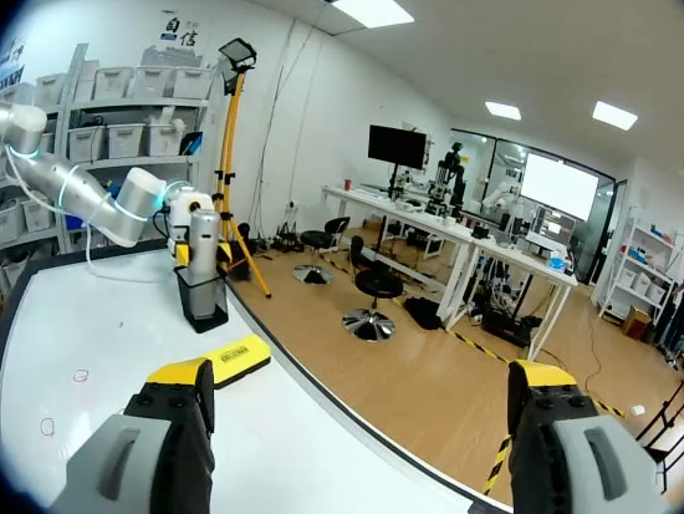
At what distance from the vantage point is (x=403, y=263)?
2.986 metres

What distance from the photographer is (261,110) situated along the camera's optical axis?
2318 millimetres

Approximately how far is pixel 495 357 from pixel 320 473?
184.9 cm

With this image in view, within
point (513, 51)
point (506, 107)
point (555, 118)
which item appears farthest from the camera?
point (506, 107)

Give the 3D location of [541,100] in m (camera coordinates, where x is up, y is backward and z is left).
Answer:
(2.201, -2.364, -2.746)

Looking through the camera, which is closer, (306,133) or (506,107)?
(306,133)

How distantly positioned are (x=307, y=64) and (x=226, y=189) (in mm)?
1931

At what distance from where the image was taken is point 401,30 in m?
2.044

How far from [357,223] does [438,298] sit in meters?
2.119

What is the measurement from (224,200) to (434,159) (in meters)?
4.401

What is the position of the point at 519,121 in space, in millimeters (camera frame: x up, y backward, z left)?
(2496, -3519, -3207)

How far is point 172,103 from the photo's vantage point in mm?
1288

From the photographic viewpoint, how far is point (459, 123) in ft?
15.720

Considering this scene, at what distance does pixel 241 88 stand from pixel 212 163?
0.893 metres

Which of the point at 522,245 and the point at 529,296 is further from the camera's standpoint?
the point at 529,296

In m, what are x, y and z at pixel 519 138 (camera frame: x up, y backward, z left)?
(2.415, -4.046, -3.573)

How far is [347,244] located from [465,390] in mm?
2289

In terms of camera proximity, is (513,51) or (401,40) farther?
(401,40)

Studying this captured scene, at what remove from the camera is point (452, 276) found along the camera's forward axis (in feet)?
5.858

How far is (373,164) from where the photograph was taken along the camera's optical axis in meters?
3.770

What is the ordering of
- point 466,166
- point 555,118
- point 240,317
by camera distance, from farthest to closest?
point 466,166
point 555,118
point 240,317

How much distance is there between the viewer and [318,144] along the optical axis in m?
2.993

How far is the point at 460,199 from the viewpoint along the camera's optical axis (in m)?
3.848
